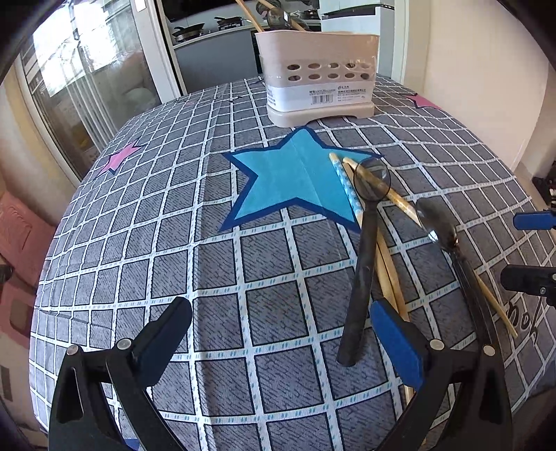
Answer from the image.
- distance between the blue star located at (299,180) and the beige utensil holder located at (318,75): 14.4 centimetres
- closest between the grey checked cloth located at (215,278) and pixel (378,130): the grey checked cloth located at (215,278)
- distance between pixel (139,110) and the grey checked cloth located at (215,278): 77.6 centimetres
